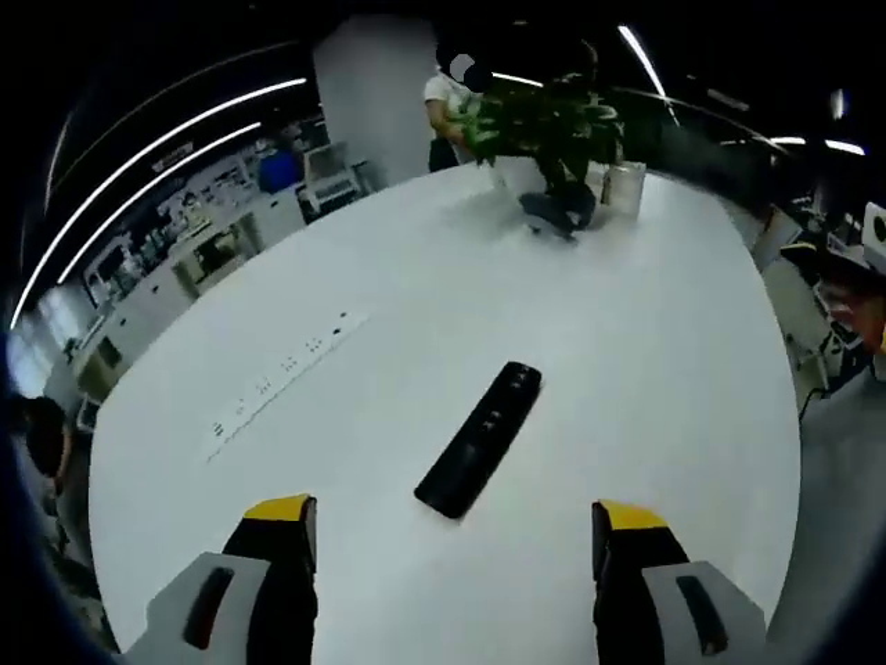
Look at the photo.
If pixel size alone were used to judge real size, would that method underestimate or overestimate the potted plant relative to the long black remote?
Answer:
underestimate
Would the potted plant take up less of the picture if it were relocated to the long black remote's position?
Answer:
no
Trimming the image upward from its lower edge, which of the long black remote or the potted plant is the first to be trimmed off?
Answer:
the long black remote
